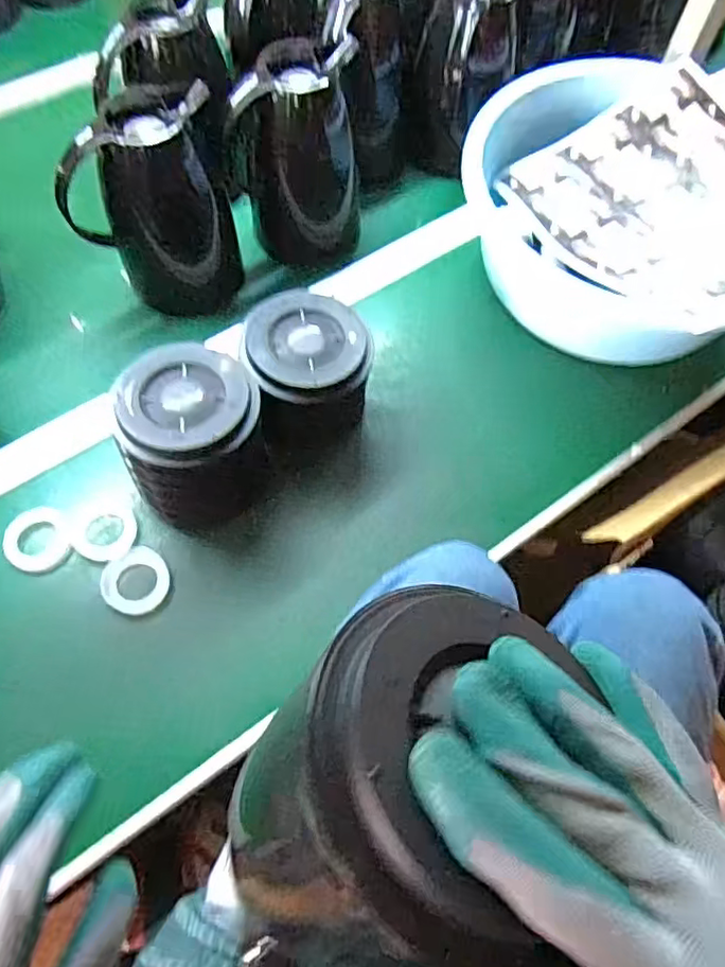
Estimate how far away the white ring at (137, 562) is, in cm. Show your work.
Endpoints: (137, 546), (137, 617)
Actual span ≈ 6.5 cm
Apparent span = 617 - 546 = 71 px
Focal length ≈ 640 px
Depth = focal length × actual span / apparent span = 640 × 6.5 / 71 = 58.6 cm
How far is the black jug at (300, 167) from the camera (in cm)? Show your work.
Endpoints: (291, 38), (293, 268)
Actual span ≈ 25.1 cm
Apparent span = √((293 - 291)² + (268 - 38)²) = 230 px
Depth = focal length × actual span / apparent span = 640 × 25.1 / 230 = 69.8 cm
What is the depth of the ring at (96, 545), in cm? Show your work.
Endpoints: (72, 532), (138, 532)
Actual span ≈ 6.2 cm
Apparent span = 138 - 72 = 66 px
Depth = focal length × actual span / apparent span = 640 × 6.2 / 66 = 60.1 cm
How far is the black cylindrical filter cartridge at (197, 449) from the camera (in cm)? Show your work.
Endpoints: (188, 342), (188, 532)
Actual span ≈ 17.2 cm
Apparent span = 532 - 342 = 190 px
Depth = focal length × actual span / apparent span = 640 × 17.2 / 190 = 57.9 cm
